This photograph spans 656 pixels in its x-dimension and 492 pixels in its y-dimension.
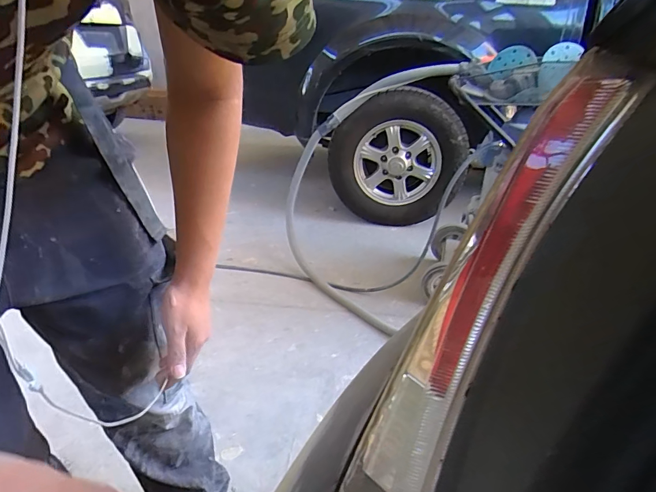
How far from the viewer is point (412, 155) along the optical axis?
1890 millimetres

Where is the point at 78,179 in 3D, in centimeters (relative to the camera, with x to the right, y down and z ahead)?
(-28.5, -7.6, 46.1)

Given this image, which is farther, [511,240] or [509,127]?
[509,127]

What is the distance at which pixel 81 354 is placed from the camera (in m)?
0.56

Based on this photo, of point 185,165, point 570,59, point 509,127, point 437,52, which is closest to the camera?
point 185,165

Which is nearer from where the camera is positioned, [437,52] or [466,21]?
[437,52]

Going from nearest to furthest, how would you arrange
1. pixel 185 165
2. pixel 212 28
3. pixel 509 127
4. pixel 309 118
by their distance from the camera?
pixel 212 28 → pixel 185 165 → pixel 509 127 → pixel 309 118

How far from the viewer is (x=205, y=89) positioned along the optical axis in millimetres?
401

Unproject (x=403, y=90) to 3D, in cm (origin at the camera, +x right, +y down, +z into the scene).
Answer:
(33.8, -69.2, 179.8)

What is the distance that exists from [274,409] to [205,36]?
98.3cm

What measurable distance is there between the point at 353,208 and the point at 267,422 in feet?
3.71

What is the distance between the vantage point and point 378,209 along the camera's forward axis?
192.1 centimetres

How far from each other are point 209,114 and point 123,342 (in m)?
0.35

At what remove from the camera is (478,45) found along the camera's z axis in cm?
194.4

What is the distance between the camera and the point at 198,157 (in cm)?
44.8

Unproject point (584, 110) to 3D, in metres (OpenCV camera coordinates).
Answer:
(0.098, -0.052, 0.154)

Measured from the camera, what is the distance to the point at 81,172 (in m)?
0.47

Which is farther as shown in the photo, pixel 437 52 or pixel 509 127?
pixel 437 52

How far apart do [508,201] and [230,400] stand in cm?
114.0

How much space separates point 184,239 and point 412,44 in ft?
4.99

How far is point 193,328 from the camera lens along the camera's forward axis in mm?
510

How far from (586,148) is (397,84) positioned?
1.41m

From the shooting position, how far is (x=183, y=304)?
497 millimetres
